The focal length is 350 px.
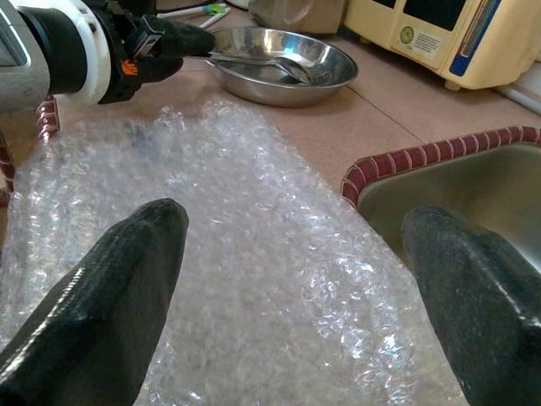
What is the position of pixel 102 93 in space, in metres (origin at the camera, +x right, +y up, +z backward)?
(-0.109, 0.072, -0.223)

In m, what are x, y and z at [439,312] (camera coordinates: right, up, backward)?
(0.040, -0.026, -0.081)

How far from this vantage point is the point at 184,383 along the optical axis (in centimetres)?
11.4

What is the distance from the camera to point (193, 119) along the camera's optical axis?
22.3 cm

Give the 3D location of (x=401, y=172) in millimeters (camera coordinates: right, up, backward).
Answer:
(110, 26, -287)

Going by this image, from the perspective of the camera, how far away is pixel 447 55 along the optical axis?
374 millimetres

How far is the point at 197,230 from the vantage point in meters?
0.16

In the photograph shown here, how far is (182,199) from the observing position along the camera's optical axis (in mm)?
175

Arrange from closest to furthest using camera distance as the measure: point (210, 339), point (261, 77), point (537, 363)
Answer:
point (537, 363), point (210, 339), point (261, 77)

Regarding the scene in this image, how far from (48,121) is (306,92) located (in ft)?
0.68

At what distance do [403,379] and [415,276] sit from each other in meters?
0.04

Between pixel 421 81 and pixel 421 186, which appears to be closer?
pixel 421 186

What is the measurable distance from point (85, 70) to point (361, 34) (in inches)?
14.94

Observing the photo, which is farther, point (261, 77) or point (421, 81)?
point (421, 81)

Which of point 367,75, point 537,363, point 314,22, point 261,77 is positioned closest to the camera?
point 537,363

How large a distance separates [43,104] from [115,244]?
10.59 inches

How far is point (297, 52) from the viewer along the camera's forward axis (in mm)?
397

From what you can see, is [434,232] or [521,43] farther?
[521,43]

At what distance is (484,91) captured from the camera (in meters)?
0.43

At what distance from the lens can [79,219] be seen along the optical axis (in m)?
0.16

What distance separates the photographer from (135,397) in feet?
0.24

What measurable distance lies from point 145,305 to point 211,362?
5.9 centimetres

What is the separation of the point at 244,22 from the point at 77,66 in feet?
1.20
